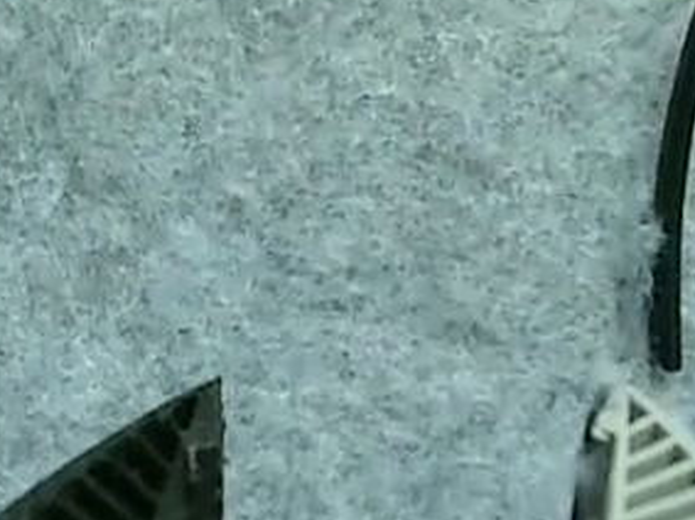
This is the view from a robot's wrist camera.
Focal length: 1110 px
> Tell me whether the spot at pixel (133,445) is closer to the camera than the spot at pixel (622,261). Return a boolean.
true
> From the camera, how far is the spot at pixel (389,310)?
0.167 m
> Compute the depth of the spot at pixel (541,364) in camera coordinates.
0.167 m
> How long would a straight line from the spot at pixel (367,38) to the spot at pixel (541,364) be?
0.056 m
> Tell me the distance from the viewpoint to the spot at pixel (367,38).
0.169 m
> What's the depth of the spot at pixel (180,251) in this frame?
0.167 m
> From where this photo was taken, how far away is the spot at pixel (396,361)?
0.167 m
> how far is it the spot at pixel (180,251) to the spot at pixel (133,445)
0.053 m
